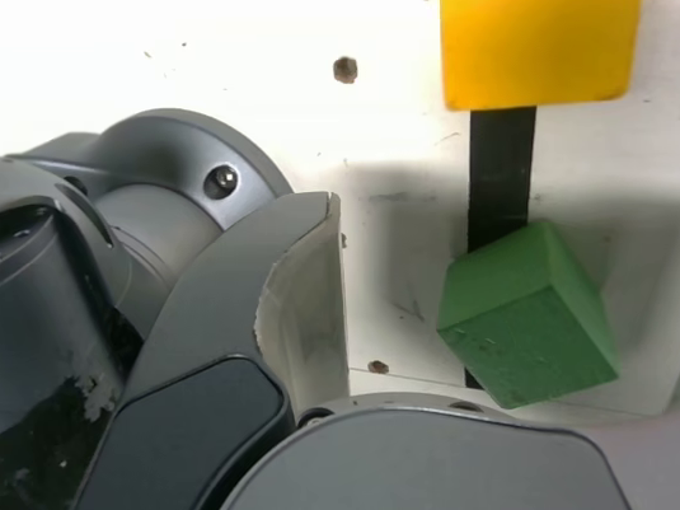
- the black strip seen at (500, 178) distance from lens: 168mm.
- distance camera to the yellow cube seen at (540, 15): 104mm.
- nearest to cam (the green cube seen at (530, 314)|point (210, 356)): Point (210, 356).
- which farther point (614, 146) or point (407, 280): Point (407, 280).
